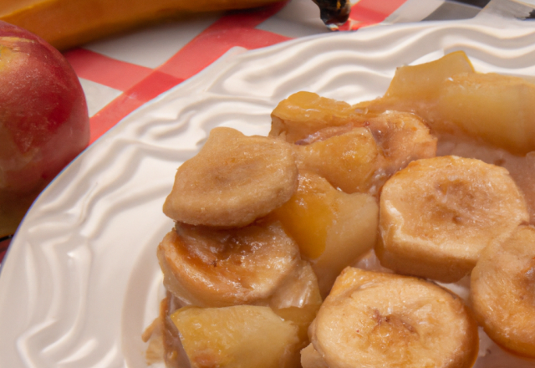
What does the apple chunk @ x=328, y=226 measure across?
~2 cm
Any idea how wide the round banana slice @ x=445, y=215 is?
~3 cm
